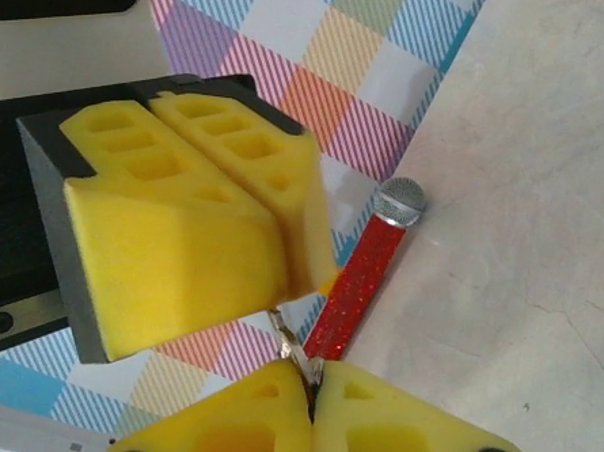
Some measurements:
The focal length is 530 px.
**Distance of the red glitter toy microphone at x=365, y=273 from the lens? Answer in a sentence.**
It's roughly 55.4 centimetres from the lens.

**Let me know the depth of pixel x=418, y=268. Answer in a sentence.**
It's roughly 50.8 centimetres from the lens.

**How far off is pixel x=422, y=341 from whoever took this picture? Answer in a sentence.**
The camera is 44.8 centimetres from pixel x=422, y=341.

